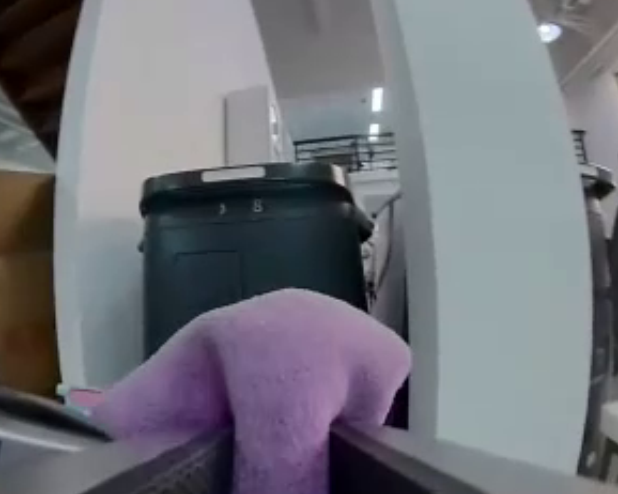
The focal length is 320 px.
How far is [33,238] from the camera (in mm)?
724

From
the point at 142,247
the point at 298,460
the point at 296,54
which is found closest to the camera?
the point at 298,460

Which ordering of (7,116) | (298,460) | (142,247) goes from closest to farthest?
(298,460), (142,247), (7,116)

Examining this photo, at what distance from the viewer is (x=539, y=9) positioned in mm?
3620

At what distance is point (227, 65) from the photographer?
6.051 feet

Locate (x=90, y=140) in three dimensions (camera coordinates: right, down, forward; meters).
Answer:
(-0.579, -0.294, 0.737)

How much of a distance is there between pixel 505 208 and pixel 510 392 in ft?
0.709

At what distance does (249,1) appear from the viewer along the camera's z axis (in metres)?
2.389

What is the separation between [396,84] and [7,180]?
0.849 meters

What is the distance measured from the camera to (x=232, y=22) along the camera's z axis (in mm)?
1940

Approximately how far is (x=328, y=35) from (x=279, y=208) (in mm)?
5089

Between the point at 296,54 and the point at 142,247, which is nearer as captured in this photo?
the point at 142,247

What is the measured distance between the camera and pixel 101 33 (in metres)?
0.748

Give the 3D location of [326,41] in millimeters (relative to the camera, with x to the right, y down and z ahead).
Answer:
(310, -3251, 4666)

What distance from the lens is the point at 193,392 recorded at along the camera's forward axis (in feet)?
0.328

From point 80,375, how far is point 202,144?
1.130 metres

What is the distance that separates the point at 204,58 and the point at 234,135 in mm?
440

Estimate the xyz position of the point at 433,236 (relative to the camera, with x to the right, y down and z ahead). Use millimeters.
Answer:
(143, -13, 363)

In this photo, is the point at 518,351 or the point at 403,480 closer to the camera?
the point at 403,480

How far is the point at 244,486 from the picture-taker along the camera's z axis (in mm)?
90

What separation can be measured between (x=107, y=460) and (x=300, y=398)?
0.058 m

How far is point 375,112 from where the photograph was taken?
17.791ft

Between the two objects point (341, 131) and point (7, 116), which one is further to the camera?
point (341, 131)
